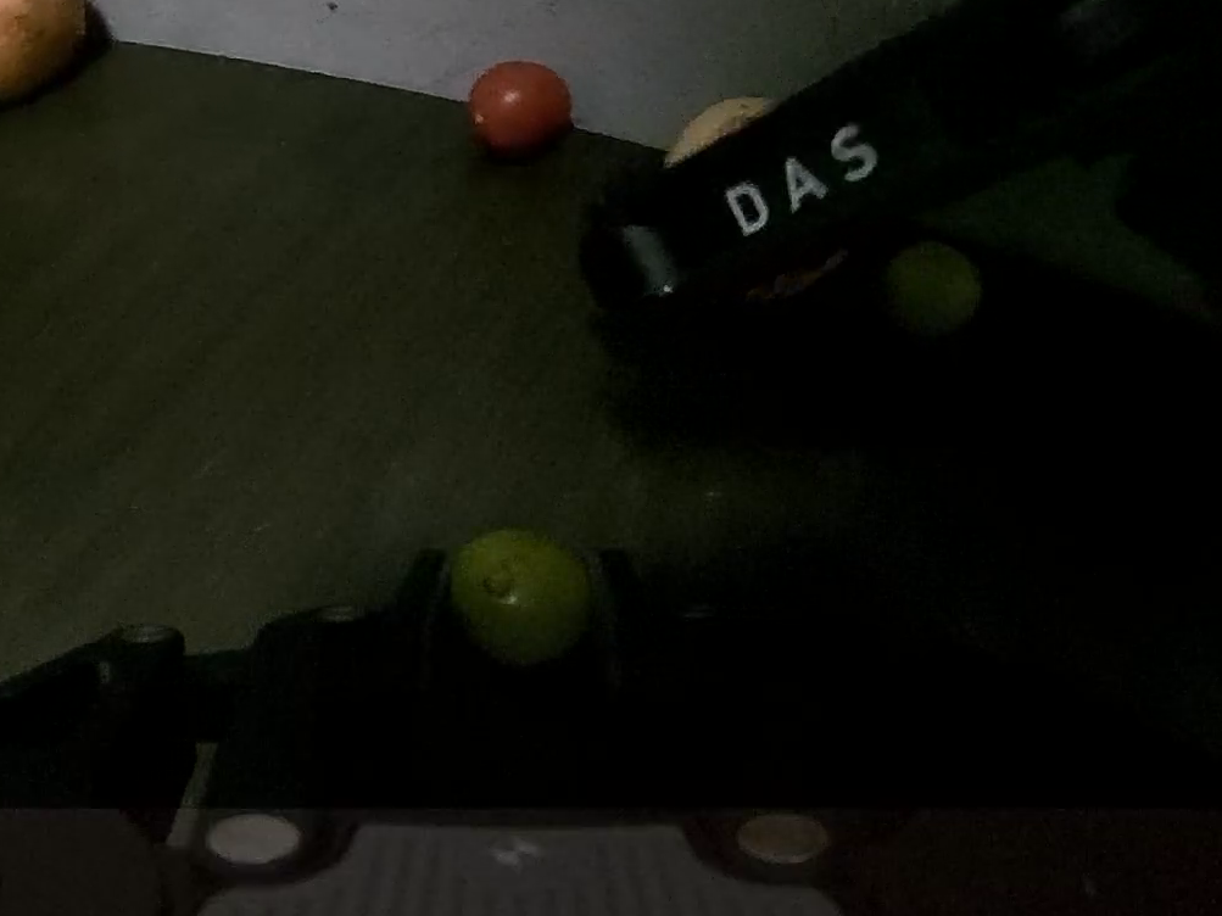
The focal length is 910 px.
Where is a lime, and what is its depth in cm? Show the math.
Position in the image: (519, 596)
Endpoints: (504, 529), (543, 663)
Apparent span = sqrt((543 - 504)^2 + (663 - 529)^2) = 140 px
True span ≈ 2.3 cm
Depth = focal length * true span / apparent span = 910 * 2.3 / 140 = 14.9 cm
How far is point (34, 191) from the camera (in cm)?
26.5
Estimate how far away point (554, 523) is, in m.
0.184
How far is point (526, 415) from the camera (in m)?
0.203
